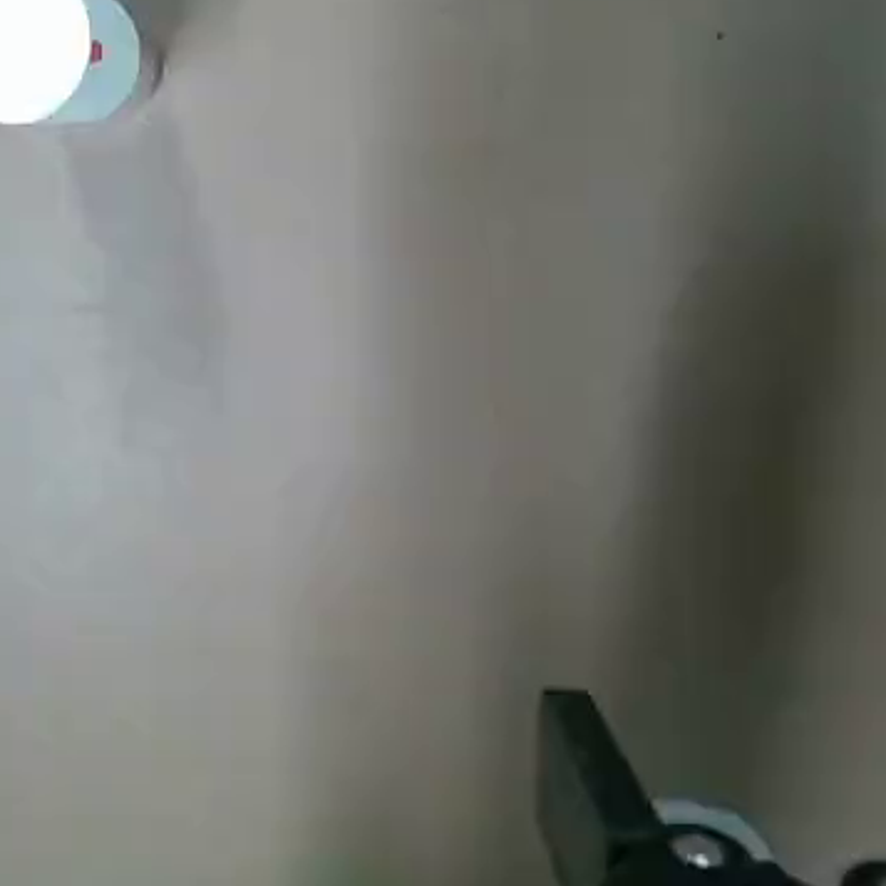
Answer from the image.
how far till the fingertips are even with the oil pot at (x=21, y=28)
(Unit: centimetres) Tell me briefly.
The oil pot at (x=21, y=28): 18.6 centimeters.
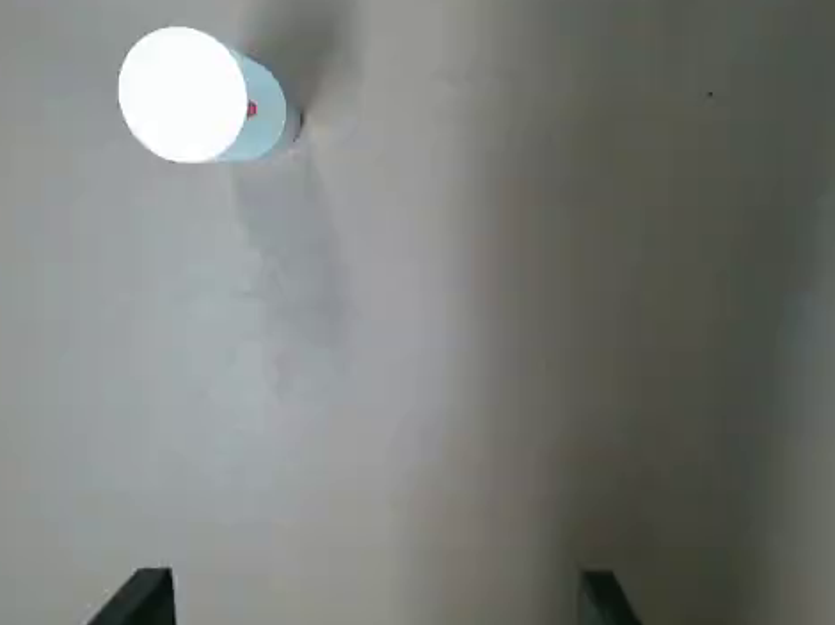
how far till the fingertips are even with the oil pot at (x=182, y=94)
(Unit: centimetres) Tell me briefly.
The oil pot at (x=182, y=94): 17.7 centimeters.
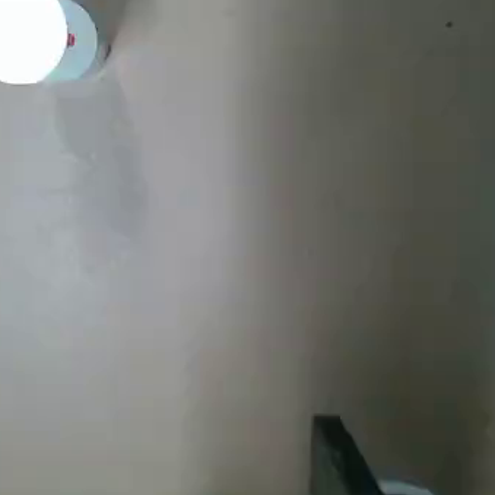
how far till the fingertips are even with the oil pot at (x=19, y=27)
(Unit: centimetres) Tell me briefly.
The oil pot at (x=19, y=27): 17.9 centimeters.
